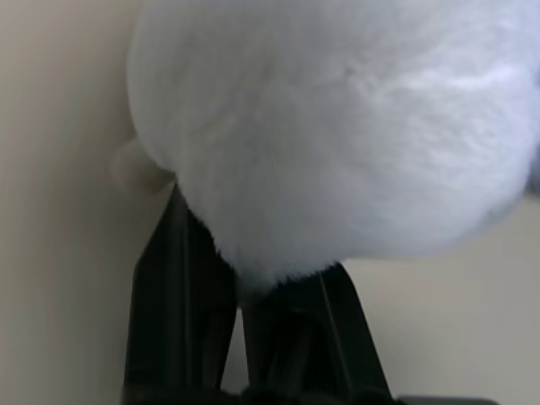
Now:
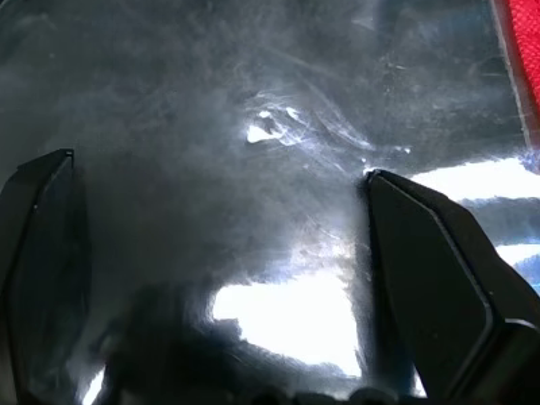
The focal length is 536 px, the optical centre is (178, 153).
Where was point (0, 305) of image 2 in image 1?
on the gripper
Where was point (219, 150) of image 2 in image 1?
out of view
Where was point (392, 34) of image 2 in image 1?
out of view
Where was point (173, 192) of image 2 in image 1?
out of view
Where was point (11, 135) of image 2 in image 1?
out of view
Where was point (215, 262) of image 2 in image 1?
out of view
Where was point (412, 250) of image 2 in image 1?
on the gripper
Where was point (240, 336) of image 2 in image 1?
out of view
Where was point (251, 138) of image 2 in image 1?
out of view
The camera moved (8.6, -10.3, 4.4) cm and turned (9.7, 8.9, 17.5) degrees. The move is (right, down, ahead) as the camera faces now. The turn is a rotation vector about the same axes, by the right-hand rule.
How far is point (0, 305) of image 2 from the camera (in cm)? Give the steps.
Match in image 1: it moves with the camera, so can't triangulate
Depth by eye ~ 7.8 cm
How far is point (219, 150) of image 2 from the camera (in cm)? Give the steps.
Match in image 1: out of view, so can't triangulate
Depth by eye ~ 13.1 cm
